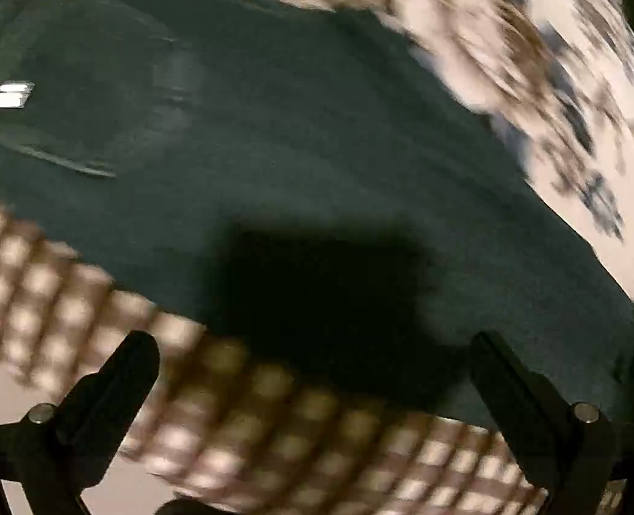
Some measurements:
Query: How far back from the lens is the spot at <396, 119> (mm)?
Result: Looks like 215 millimeters.
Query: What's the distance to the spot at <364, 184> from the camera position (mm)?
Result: About 203 millimeters from the camera.
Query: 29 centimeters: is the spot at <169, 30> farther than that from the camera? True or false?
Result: false
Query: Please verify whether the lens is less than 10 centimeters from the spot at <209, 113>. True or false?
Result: false
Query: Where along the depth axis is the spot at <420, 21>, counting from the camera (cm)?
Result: Maybe 23.5 centimeters.
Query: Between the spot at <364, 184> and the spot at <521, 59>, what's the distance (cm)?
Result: I get 20.3 centimeters.
